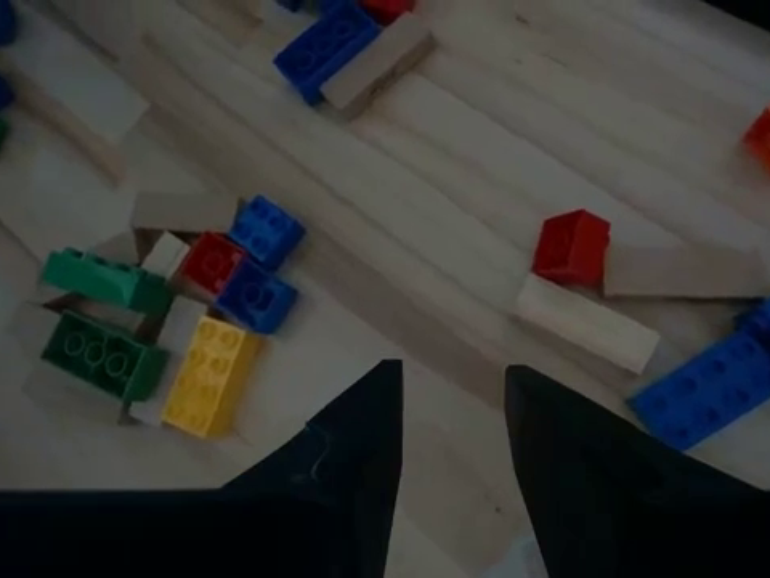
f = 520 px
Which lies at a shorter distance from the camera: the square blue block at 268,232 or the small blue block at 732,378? the small blue block
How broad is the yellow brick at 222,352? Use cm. 3.7 cm
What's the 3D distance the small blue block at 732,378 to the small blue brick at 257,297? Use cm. 24.9 cm
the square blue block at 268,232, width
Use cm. 3.9 cm
